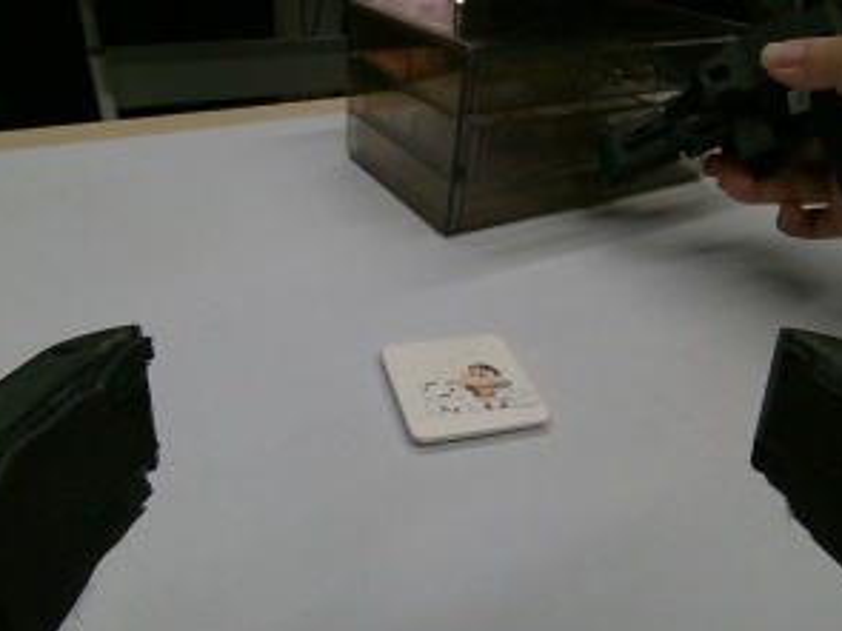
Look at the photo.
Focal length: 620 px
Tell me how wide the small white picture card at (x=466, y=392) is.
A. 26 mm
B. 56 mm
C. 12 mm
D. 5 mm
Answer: B.
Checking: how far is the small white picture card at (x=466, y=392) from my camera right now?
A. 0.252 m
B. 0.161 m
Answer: A.
